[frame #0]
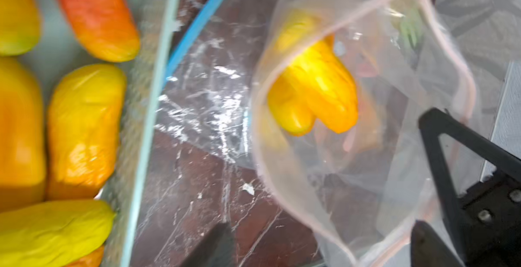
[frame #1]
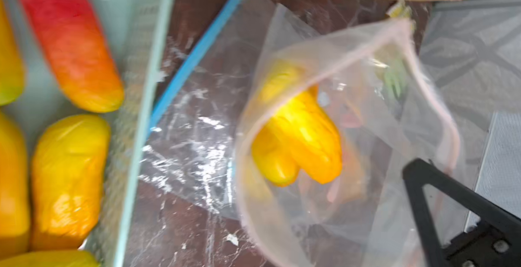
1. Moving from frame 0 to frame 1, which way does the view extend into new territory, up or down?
Up.
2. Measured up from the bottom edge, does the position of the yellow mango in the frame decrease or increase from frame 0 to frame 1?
Decrease.
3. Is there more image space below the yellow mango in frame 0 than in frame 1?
Yes.
